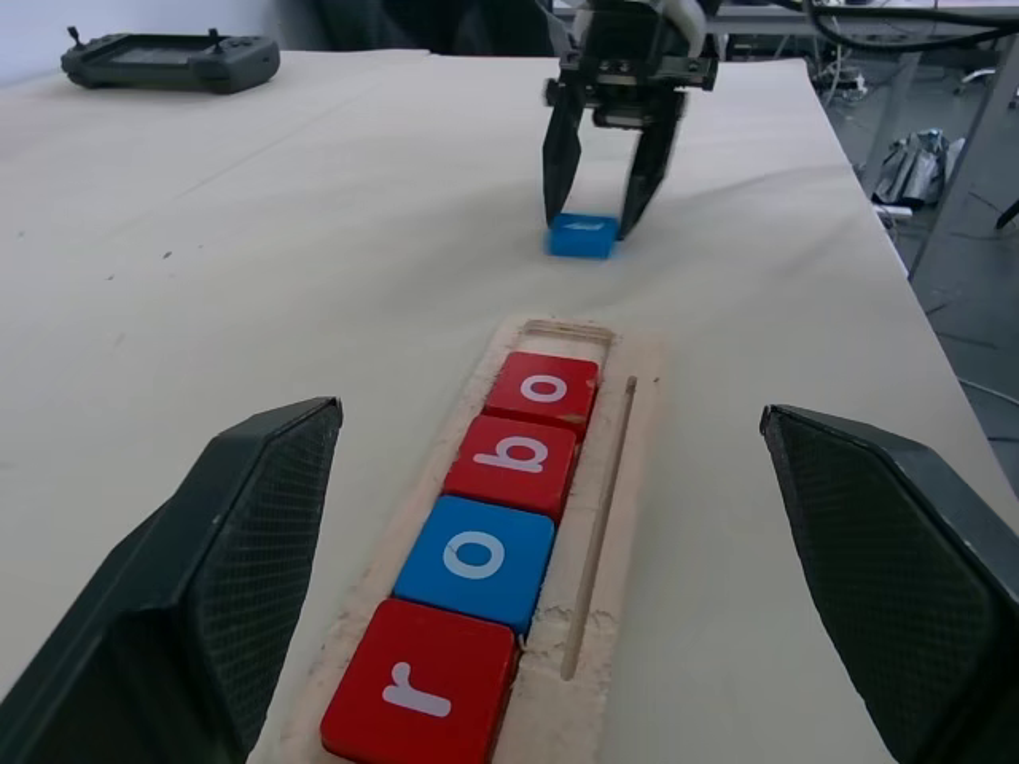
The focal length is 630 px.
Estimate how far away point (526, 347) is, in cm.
21.9
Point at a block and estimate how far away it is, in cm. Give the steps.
Position in the image: (419, 696)
Opposite edges: (346, 670), (501, 714)
Apparent span = √((501 - 346)² + (714 - 670)²) = 161 px
Actual span ≈ 3.0 cm
Depth = focal length · actual span / apparent span = 630 · 3.0 / 161 = 11.7 cm
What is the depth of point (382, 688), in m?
0.115
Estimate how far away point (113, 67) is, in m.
0.560
